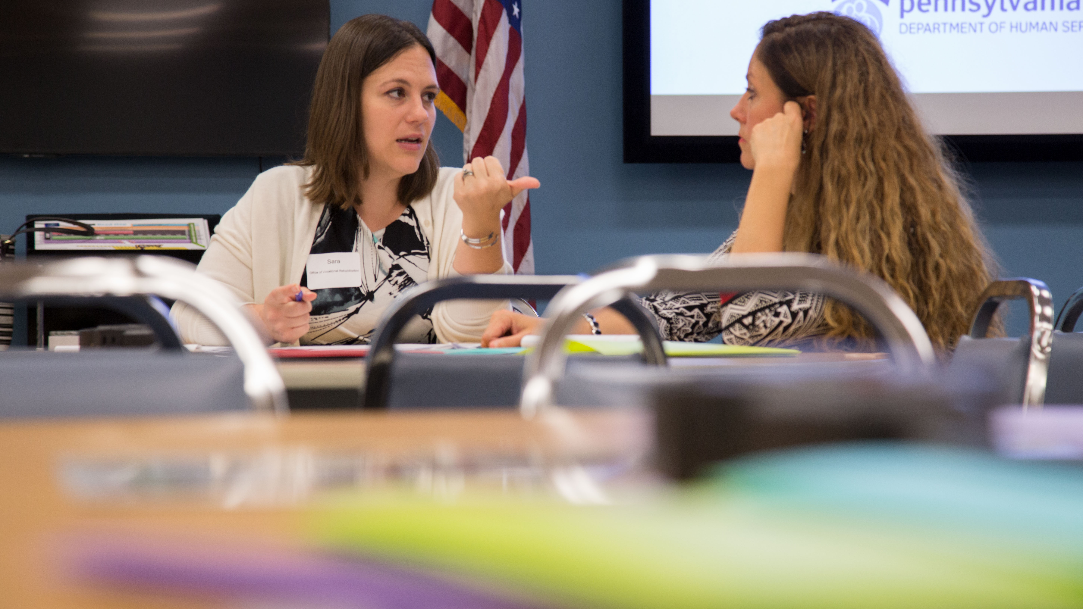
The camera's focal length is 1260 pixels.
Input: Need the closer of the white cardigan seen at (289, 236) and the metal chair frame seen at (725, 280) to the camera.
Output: metal chair frame
